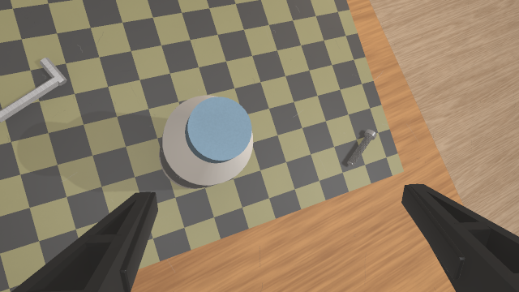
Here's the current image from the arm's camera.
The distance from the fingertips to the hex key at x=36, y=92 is 208 millimeters.
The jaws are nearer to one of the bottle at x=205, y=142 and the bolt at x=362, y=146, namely the bottle.
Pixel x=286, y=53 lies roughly 216 millimeters from the fingertips.
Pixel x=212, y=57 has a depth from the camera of 288 millimeters.
